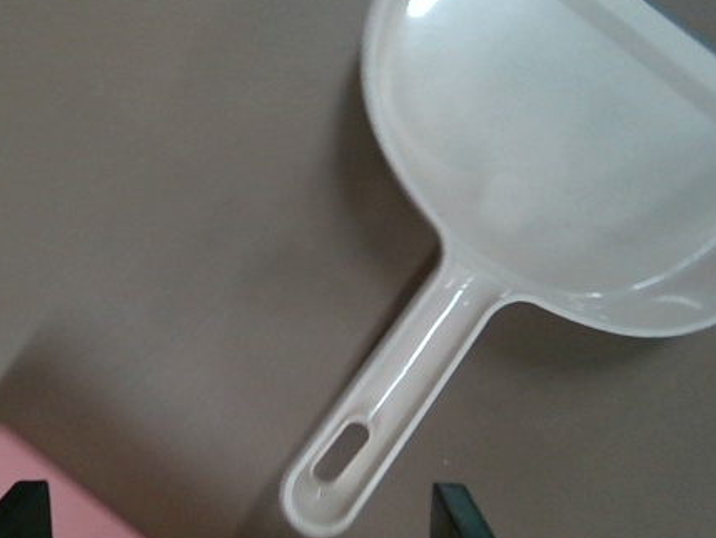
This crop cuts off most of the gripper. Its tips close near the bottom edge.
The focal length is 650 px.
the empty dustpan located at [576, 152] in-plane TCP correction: Right by 156 mm and up by 109 mm.
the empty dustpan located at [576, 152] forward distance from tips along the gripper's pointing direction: 167 mm.
